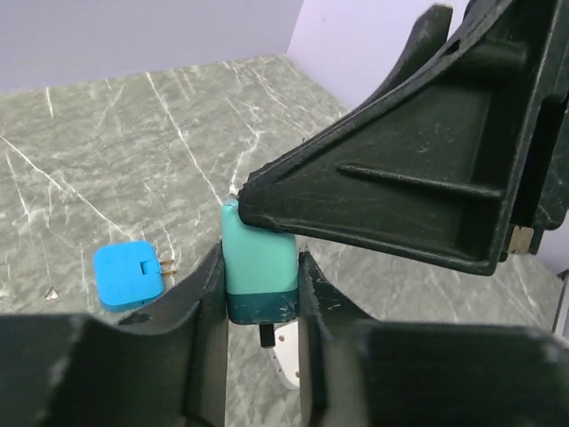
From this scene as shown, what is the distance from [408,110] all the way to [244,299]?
8.2 cm

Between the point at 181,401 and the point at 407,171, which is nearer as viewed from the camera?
the point at 181,401

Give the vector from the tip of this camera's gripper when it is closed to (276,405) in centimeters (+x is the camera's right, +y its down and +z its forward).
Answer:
(0.0, 15.2, 16.1)

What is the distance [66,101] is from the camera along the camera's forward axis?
462 mm

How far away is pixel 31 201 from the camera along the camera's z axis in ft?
1.17

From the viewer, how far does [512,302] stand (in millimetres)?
502

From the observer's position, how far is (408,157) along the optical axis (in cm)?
10.9

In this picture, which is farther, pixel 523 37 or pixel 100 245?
pixel 100 245

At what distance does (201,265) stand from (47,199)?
330 mm

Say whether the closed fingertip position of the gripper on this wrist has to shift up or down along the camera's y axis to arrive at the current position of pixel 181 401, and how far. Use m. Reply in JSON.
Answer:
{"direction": "down", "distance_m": 0.018}

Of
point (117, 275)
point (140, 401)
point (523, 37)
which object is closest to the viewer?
point (140, 401)

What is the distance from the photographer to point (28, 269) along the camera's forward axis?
1.026 feet

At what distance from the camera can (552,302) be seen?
1.748 feet

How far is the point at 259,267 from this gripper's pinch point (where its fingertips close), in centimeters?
2.9

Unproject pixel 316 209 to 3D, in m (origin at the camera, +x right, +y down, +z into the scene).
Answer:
(0.011, -0.002, 0.112)

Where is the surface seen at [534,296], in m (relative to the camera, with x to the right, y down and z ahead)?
(0.385, 0.124, 0.527)

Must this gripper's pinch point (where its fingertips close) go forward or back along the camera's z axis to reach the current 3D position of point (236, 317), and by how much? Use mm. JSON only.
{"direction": "back", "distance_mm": 27}

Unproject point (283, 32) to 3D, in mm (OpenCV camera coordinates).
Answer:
(0, -393, 743)

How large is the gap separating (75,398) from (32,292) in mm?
336

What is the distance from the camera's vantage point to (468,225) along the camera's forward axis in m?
0.11

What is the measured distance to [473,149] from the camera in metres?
0.11

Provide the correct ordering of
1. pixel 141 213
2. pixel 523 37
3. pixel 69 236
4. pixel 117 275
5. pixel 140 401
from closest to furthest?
1. pixel 140 401
2. pixel 523 37
3. pixel 117 275
4. pixel 69 236
5. pixel 141 213

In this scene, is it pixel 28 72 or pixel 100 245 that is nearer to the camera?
pixel 100 245

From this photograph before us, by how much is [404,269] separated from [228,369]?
407 mm

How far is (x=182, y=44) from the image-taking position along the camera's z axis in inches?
23.00

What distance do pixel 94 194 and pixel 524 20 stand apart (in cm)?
40.2

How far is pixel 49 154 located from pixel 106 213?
0.11 metres
